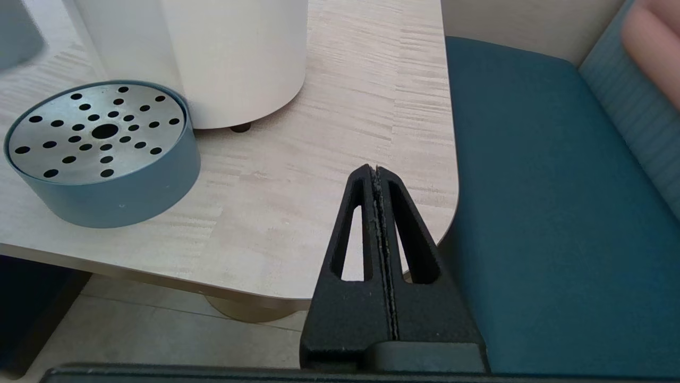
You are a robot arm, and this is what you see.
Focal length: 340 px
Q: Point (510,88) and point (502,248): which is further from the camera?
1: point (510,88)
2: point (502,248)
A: 1
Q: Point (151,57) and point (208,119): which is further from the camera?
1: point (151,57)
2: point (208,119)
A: 2
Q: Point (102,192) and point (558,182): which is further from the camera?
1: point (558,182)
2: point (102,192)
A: 1
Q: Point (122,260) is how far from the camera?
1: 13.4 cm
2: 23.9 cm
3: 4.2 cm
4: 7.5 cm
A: 2
